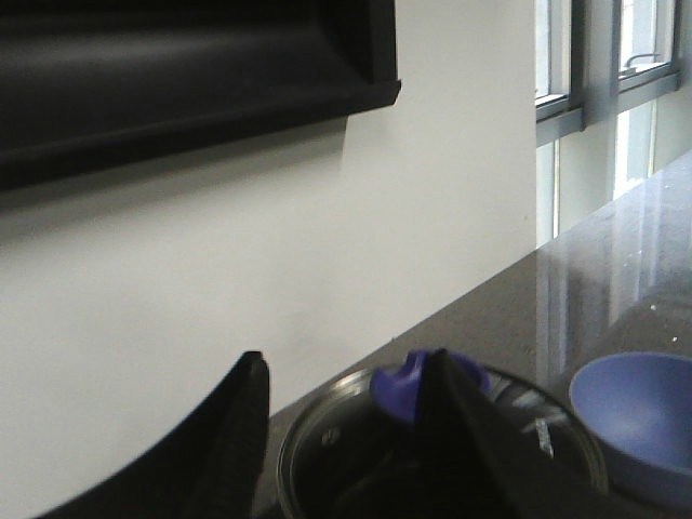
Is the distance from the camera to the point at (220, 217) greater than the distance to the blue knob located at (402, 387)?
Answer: Yes.
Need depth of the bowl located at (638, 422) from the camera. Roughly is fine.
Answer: About 48 centimeters.
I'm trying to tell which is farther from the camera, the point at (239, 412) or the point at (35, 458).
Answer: The point at (35, 458).
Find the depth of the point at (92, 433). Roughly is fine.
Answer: About 43 centimeters.
